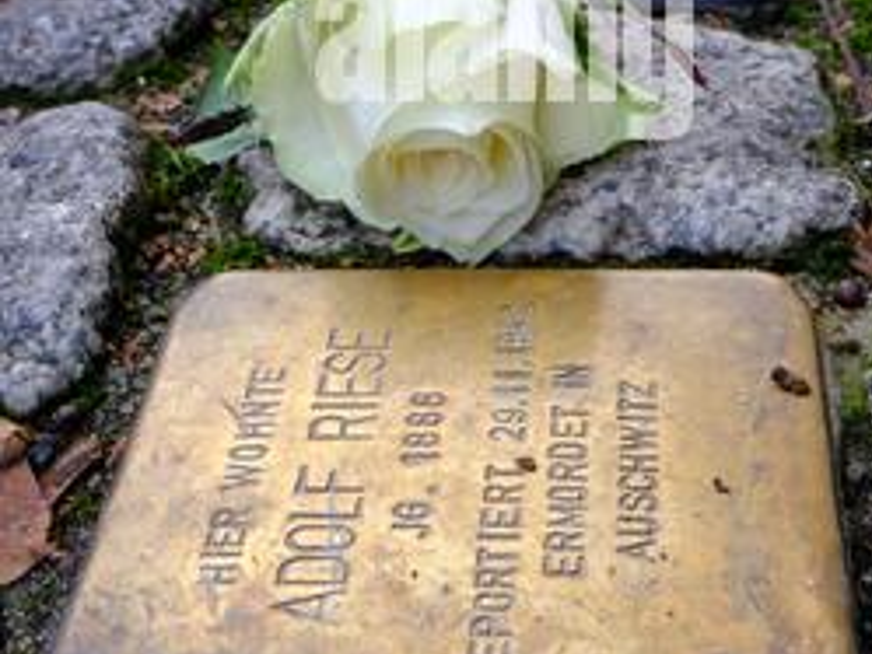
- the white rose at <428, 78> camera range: 37.6 cm.
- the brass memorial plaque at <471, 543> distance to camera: 36.0 cm.
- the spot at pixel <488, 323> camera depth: 39.6 cm.
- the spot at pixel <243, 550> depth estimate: 36.2 cm.
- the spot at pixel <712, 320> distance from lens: 39.3 cm.
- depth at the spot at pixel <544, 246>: 41.5 cm.
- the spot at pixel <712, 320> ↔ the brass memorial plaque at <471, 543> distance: 5.5 cm.
